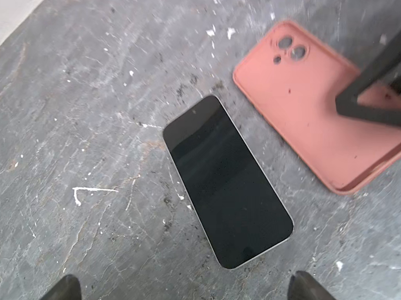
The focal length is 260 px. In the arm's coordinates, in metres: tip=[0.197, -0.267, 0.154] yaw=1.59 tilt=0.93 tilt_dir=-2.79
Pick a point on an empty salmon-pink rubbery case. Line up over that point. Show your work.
Empty salmon-pink rubbery case: pixel (309, 111)
Spot straight below the gripper: (250, 276)
Offset right in the picture ~ 0.066 m
Offset up in the picture ~ 0.127 m
Picture right, in the arm's axes = (cos(yaw), sin(yaw)) = (cos(1.59), sin(1.59)) = (-0.019, 1.000)
Picture up, in the arm's axes = (-sin(yaw), cos(yaw)) = (-1.000, -0.019)
Move = offset right * picture right + offset up * picture up = 0.066 * (-0.019, 1.000) + 0.127 * (-1.000, -0.019) = (-0.128, 0.064) m
Target = tip + move = (0.197, -0.267) + (-0.128, 0.064) = (0.069, -0.203) m
Length of the move = sqrt((-0.128)**2 + 0.064**2) = 0.143 m
Lined up before the move (within 0.02 m)? 0.143 >= 0.02, so no
